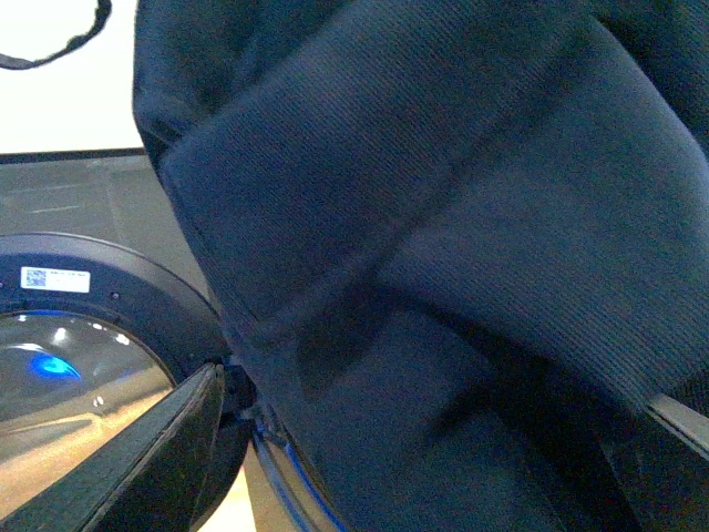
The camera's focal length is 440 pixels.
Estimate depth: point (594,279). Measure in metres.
0.078 metres
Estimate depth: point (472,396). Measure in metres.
0.097 metres
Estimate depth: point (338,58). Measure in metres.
0.078 metres
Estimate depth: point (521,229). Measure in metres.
0.083 metres
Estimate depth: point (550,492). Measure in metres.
0.092 metres
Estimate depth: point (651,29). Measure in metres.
0.084 metres
